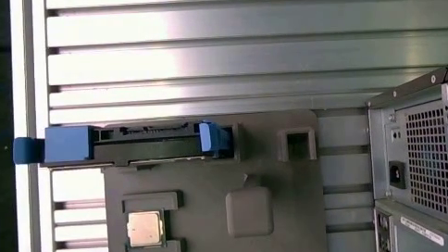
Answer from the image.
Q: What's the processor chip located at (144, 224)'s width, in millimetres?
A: 33mm
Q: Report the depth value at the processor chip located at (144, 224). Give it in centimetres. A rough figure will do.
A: 35cm
